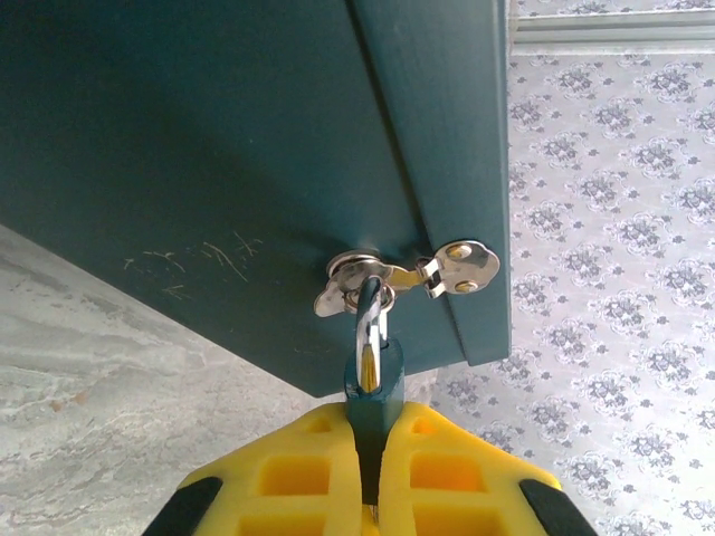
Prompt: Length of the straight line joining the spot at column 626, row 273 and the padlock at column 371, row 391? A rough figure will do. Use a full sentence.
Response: The actual distance between the spot at column 626, row 273 and the padlock at column 371, row 391 is close to 67cm.

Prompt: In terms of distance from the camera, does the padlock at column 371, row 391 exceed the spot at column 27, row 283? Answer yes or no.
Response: No.

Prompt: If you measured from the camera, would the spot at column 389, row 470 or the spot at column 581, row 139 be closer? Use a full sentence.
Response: Looking at the spot at column 389, row 470 and the spot at column 581, row 139, the camera sits closer to the spot at column 389, row 470.

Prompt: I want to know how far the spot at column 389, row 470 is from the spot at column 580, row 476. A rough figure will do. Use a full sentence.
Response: The real-world distance between the spot at column 389, row 470 and the spot at column 580, row 476 is approximately 68cm.

